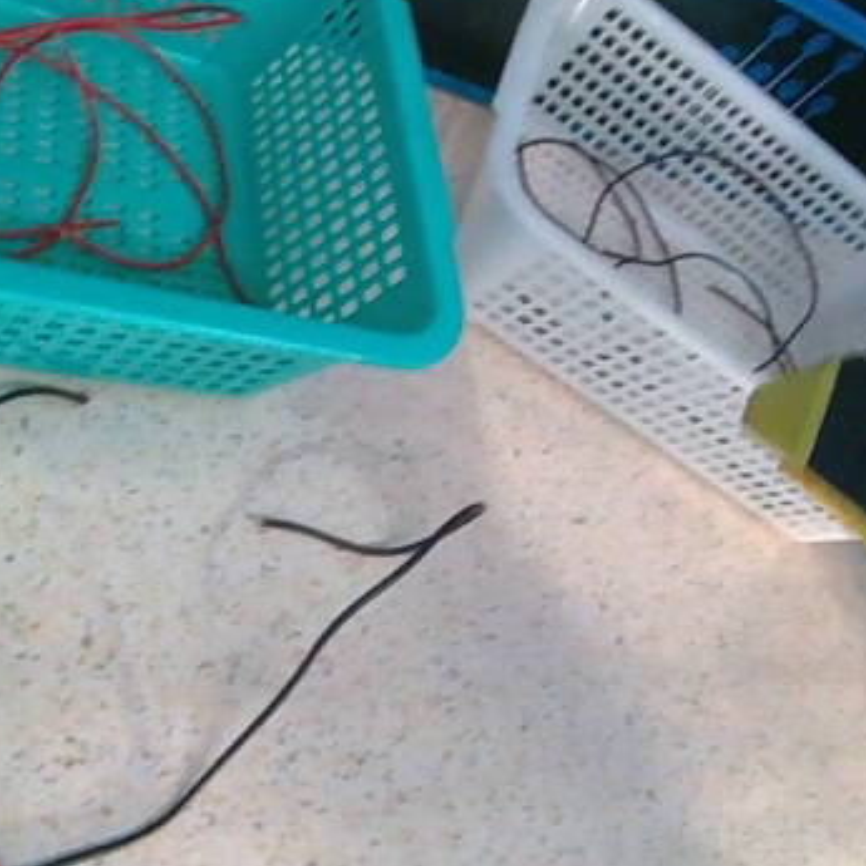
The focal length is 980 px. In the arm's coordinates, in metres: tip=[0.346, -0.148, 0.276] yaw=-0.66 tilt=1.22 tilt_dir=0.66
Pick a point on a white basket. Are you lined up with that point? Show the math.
White basket: at (653, 350)
Going straight down, the gripper lands: left of the picture
Offset right in the picture ≈ 0.251 m
Offset up in the picture ≈ 0.253 m
Picture right, in the arm's axes = (cos(yaw), sin(yaw)) = (cos(-0.66), sin(-0.66)) = (0.790, -0.613)
Picture up, in the arm's axes = (-sin(yaw), cos(yaw)) = (0.613, 0.790)
Move = offset right × picture right + offset up × picture up = 0.251 × (0.790, -0.613) + 0.253 × (0.613, 0.790) = (0.353, 0.046) m
Target = tip + move = (0.346, -0.148) + (0.353, 0.046) = (0.699, -0.102) m
Distance to move = √(0.353² + 0.046²) = 0.356 m
Lined up (within 0.02 m)? 0.356 ≥ 0.02, so no
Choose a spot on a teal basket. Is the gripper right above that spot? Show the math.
Teal basket: at (327, 299)
Going straight down, the gripper lands: left of the picture
Offset right in the picture ≈ 0.091 m
Offset up in the picture ≈ 0.232 m
Picture right, in the arm's axes = (cos(yaw), sin(yaw)) = (cos(-0.66), sin(-0.66)) = (0.790, -0.613)
Picture up, in the arm's axes = (-sin(yaw), cos(yaw)) = (0.613, 0.790)
Move = offset right × picture right + offset up × picture up = 0.091 × (0.790, -0.613) + 0.232 × (0.613, 0.790) = (0.214, 0.127) m
Target = tip + move = (0.346, -0.148) + (0.214, 0.127) = (0.560, -0.021) m
Distance to move = √(0.214² + 0.127²) = 0.249 m
Lined up (within 0.02 m)? 0.249 ≥ 0.02, so no
